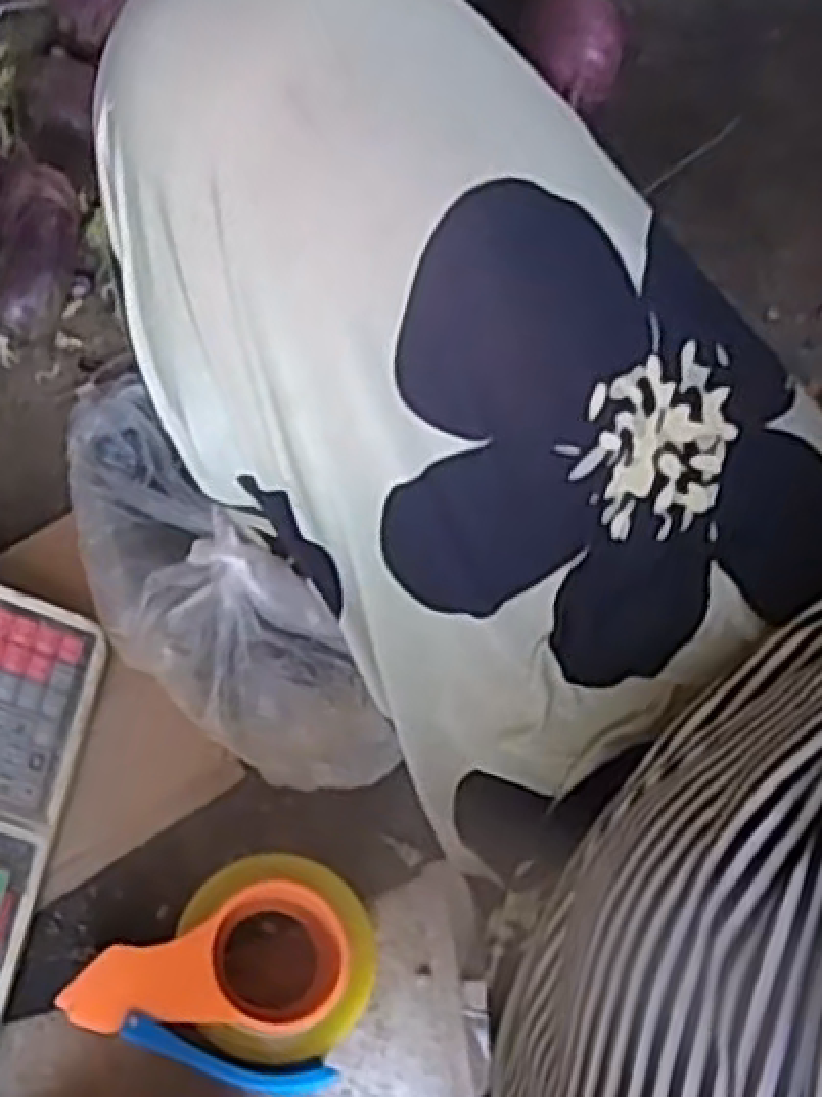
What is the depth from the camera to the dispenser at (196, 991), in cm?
69.9
